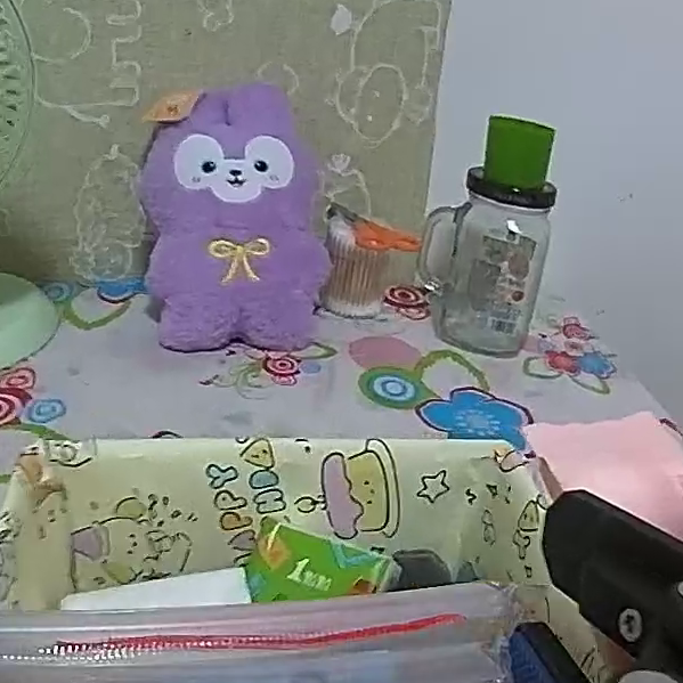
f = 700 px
If the robot pushed the green lid sideways toward the purple plush bunny, would it push to the left or right, as seen by the camera? left
If a text caption were centered exactly between the green lid and the purple plush bunny, on which side of the caption would the green lid be: left or right? right
